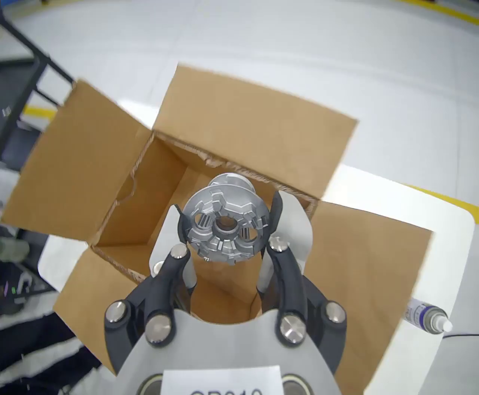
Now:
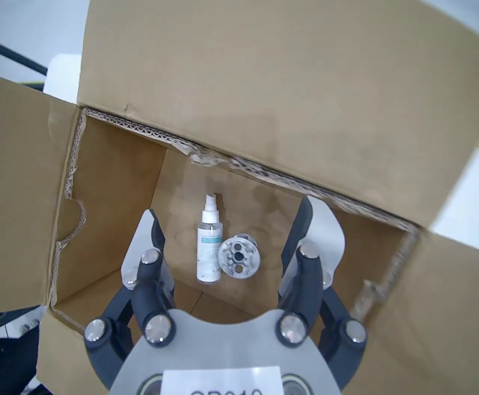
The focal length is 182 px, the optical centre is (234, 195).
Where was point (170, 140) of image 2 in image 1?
[197, 151]
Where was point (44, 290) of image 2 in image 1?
[93, 231]
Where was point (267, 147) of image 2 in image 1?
[244, 156]
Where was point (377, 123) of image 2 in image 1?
[291, 148]
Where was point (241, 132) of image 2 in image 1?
[233, 149]
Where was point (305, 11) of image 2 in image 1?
[264, 103]
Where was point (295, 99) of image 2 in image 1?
[257, 136]
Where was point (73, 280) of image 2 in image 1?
[111, 233]
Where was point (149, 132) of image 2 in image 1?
[187, 147]
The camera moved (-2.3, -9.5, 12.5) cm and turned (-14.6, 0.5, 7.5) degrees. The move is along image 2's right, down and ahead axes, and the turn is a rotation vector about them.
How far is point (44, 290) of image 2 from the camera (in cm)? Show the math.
Same point in image 1: (93, 231)
Lens distortion: too large to triangulate
Depth ≈ 19.6 cm
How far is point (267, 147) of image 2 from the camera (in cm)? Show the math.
Same point in image 1: (244, 156)
Lens distortion: small
With the camera's turn undone = (244, 156) rotated by (14.6, -0.5, -7.5) degrees = (234, 103)
Disparity in y = 103 - 147 = -44 px
Pixels from centre = 103 - 195 = -92 px
Depth = (focal length * move down - pixels from centre * move ahead) / disparity = (182 * (-9.5) - (-92) * 12.5) / (-44) = (-1729 - (-1150)) / (-44) = -579 / (-44) = 13.2 cm
